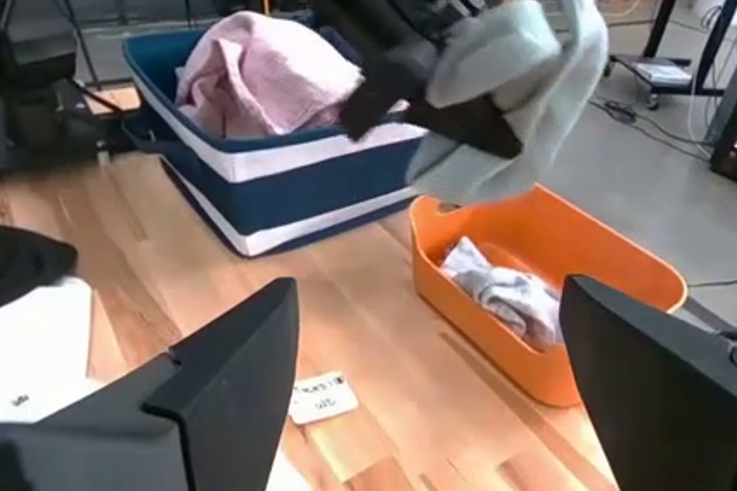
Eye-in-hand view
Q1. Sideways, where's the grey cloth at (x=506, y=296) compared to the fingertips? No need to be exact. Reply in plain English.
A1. Measured left/right from the fingertips, the grey cloth at (x=506, y=296) sits 0.08m to the right.

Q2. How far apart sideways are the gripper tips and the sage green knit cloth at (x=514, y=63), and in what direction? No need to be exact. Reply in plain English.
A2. The lateral shift required before the jaws line up with the sage green knit cloth at (x=514, y=63) is 0.05m to the right.

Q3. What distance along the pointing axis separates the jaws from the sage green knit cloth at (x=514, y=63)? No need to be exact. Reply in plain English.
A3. Moving straight along its axis, the tool tip reaches the level of the sage green knit cloth at (x=514, y=63) after 0.18m.

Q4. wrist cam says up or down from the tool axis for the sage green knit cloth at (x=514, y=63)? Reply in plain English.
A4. Aiming the end effector at the sage green knit cloth at (x=514, y=63) requires, in the camera image, a move up.

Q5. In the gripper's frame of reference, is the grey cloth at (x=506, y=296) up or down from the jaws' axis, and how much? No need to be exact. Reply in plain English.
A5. In the end effector's frame, the vertical correction needed to align with the grey cloth at (x=506, y=296) is 0.16m down.

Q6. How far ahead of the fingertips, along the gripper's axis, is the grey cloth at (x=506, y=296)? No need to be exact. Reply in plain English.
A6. The forward offset of the grey cloth at (x=506, y=296) from the gripper's fingertips along the gripper's axis is 0.27m.

